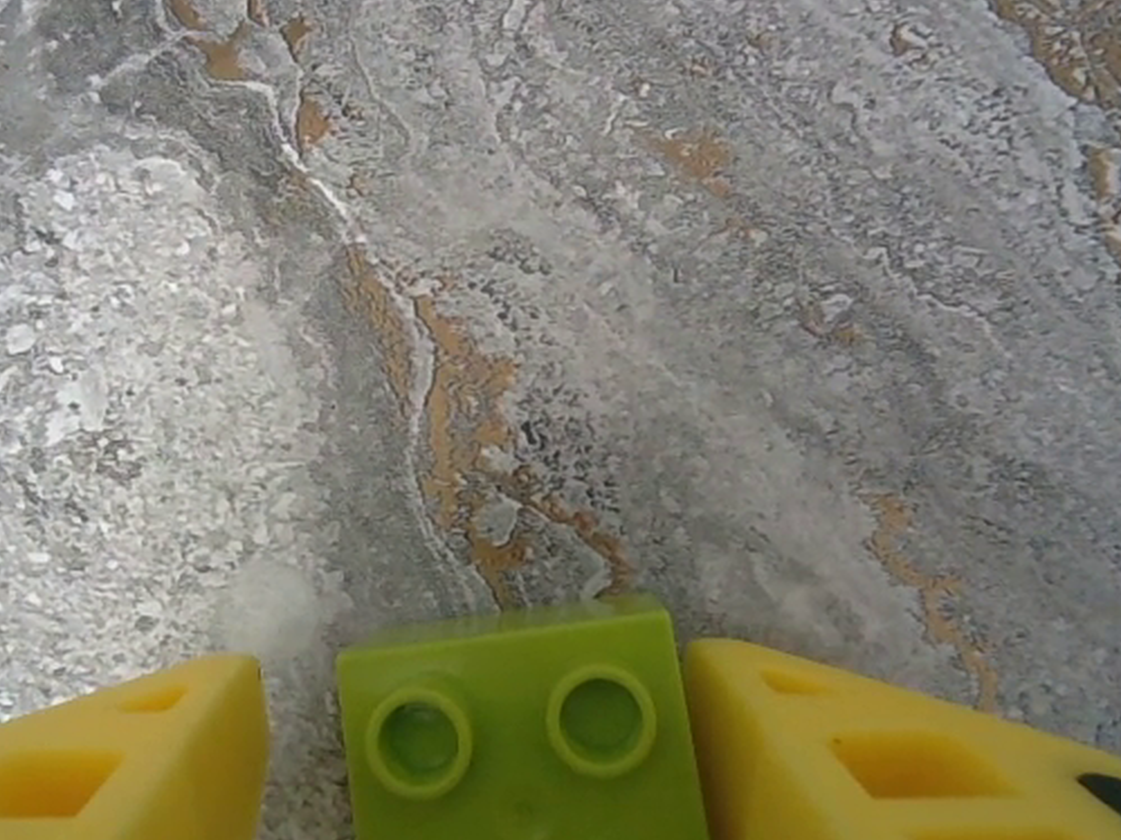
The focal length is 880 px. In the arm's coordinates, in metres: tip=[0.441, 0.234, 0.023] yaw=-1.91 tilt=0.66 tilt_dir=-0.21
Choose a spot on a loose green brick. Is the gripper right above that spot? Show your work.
Loose green brick: at (522, 749)
Spot straight below the gripper: (471, 687)
Gap right in the picture ≈ 0.005 m
Gap up in the picture ≈ -0.003 m
Picture right, in the arm's axes = (cos(yaw), sin(yaw)) = (cos(-1.91), sin(-1.91)) = (-0.333, -0.943)
Picture up, in the arm's axes = (-sin(yaw), cos(yaw)) = (0.943, -0.333)
Move = gap right × picture right + gap up × picture up = 0.005 × (-0.333, -0.943) + (-0.003) × (0.943, -0.333) = (-0.004, -0.004) m
Target = tip + move = (0.441, 0.234) + (-0.004, -0.004) = (0.437, 0.230) m
Length of the move = √((-0.004)² + (-0.004)²) = 0.006 m
Lined up (within 0.02 m)? 0.006 < 0.02, so yes
